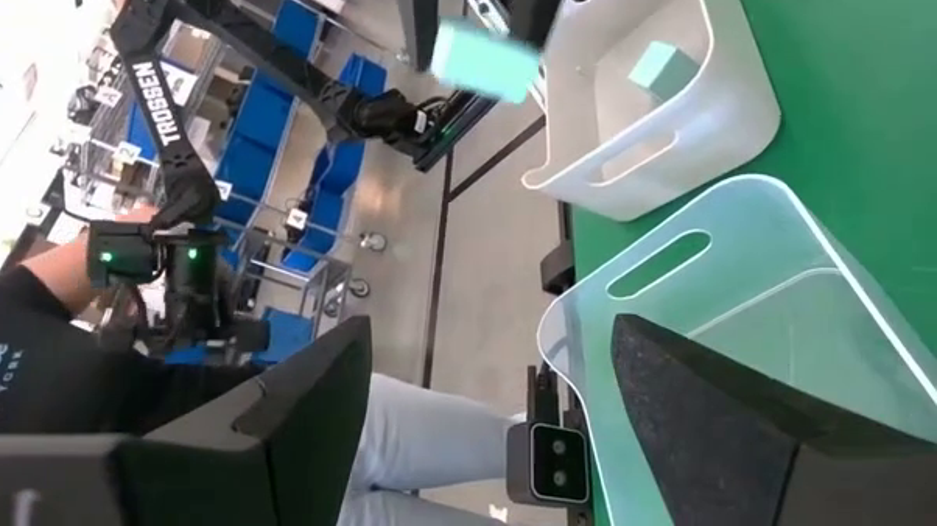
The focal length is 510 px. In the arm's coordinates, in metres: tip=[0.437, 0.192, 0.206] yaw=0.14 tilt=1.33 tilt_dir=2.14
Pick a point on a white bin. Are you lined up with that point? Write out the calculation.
White bin: pixel (648, 170)
Spot straight below the gripper: right of the image
Offset right in the image ≈ -0.026 m
Offset up in the image ≈ 0.166 m
Image right, in the arm's axes = (cos(yaw), sin(yaw)) = (cos(0.14), sin(0.14)) = (0.990, 0.140)
Image up, in the arm's axes = (-sin(yaw), cos(yaw)) = (-0.140, 0.990)
Move = offset right × image right + offset up × image up = -0.026 × (0.990, 0.140) + 0.166 × (-0.140, 0.990) = (-0.049, 0.161) m
New position = tip + move = (0.437, 0.192) + (-0.049, 0.161) = (0.388, 0.353) m
Length of the move = √((-0.049)² + 0.161²) = 0.168 m
Lined up (within 0.02 m)? 0.168 ≥ 0.02, so no
